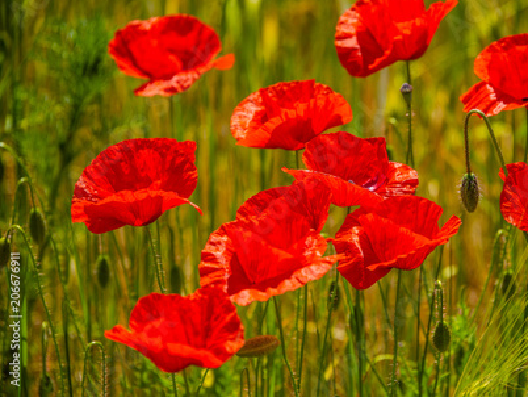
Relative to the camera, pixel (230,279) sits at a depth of 58.1 cm.
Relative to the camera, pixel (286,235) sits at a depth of 59.2 cm.
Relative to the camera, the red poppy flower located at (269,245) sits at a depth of 58.1 cm.
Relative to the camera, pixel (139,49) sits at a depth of 79.5 cm.
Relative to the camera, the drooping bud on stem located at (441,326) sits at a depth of 67.2 cm.
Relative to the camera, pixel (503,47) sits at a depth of 70.3 cm.
